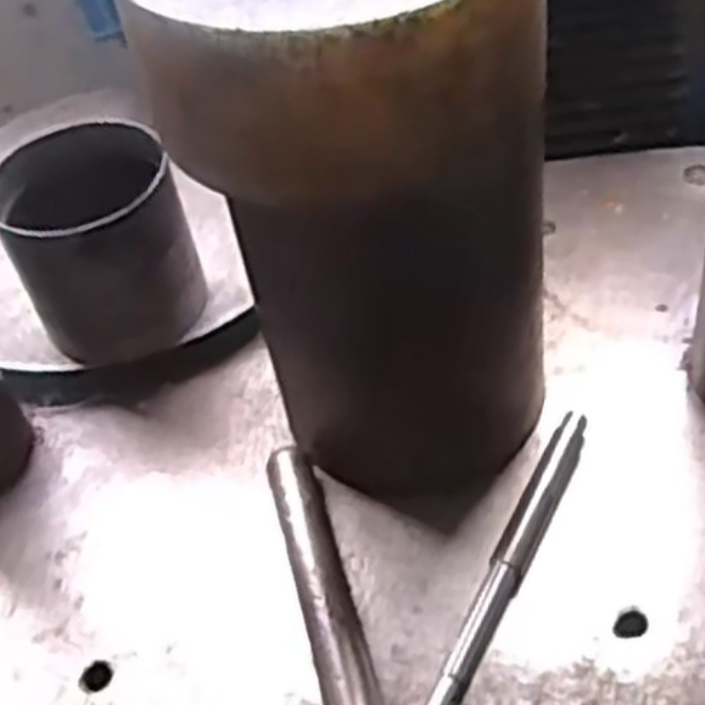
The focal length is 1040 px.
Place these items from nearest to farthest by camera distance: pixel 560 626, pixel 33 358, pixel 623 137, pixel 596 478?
pixel 560 626 < pixel 596 478 < pixel 33 358 < pixel 623 137

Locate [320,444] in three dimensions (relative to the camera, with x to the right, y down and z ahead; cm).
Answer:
(-1.4, 4.3, 49.2)

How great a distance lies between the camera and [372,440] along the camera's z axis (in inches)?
18.63

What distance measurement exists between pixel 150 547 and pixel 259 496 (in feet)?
0.180

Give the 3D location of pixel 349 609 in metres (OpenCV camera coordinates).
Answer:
(-0.001, 0.107, 0.439)

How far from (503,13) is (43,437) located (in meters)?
0.337

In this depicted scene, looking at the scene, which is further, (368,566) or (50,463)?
(50,463)

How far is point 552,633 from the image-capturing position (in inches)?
17.09

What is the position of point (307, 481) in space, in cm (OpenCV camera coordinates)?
(-2.0, 5.9, 48.0)

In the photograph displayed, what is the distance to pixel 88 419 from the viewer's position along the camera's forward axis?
1.795 ft

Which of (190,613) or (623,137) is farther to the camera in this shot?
(623,137)

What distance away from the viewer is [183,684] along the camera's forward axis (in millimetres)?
440

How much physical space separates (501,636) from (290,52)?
258mm

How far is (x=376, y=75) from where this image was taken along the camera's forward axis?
0.311 m

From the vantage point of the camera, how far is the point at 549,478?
1.548ft

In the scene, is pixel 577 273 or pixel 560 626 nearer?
pixel 560 626

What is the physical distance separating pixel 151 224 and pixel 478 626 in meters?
0.239

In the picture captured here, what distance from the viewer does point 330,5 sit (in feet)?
1.004

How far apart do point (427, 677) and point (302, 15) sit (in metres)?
0.266

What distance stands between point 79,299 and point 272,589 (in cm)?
16.4

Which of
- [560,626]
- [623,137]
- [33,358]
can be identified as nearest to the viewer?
[560,626]

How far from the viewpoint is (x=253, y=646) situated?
17.51 inches

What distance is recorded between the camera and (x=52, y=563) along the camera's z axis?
19.34 inches
